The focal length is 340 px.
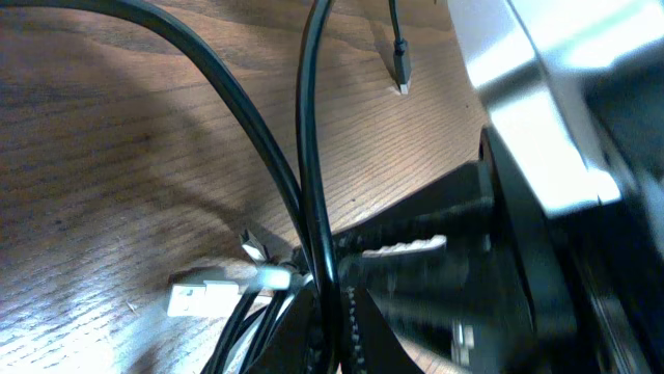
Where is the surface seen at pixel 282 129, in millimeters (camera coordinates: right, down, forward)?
(-26, -30, 173)

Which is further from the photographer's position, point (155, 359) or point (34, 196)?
point (155, 359)

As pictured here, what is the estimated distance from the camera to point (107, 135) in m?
0.115

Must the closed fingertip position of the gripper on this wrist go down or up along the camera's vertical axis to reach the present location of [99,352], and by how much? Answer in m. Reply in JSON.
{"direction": "down", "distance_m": 0.022}

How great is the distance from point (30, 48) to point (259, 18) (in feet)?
0.299

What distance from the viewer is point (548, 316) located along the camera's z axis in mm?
81

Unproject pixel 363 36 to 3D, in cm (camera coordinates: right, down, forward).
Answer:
(2.0, -9.9, 22.2)

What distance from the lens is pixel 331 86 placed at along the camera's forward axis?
19.9 cm

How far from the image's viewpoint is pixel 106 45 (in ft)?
0.374

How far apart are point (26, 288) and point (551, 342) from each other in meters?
0.148

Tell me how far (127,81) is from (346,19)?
0.451ft

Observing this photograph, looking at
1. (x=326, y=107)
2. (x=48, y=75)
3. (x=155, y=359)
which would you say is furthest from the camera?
(x=326, y=107)

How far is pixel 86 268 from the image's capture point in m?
0.110

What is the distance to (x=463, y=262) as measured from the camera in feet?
0.322

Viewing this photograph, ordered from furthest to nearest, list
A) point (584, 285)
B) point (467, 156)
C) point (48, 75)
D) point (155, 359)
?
point (467, 156) → point (155, 359) → point (48, 75) → point (584, 285)

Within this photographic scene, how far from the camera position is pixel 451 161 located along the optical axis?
32.9 cm

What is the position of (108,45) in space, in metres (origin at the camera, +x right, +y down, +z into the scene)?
(-0.078, -0.049, 0.115)

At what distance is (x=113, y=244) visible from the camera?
0.116 metres

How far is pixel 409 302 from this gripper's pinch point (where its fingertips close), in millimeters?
24

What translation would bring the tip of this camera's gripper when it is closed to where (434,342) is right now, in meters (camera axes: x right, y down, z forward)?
(0.034, 0.018, 0.016)

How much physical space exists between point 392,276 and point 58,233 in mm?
106

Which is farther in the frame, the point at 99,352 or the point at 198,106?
the point at 198,106

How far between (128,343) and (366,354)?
0.333 feet

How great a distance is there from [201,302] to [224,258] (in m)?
0.020

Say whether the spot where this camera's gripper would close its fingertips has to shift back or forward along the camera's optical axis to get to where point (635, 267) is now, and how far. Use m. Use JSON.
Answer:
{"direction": "back", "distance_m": 0.019}

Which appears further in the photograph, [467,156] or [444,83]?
[467,156]

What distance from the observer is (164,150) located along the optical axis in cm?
12.9
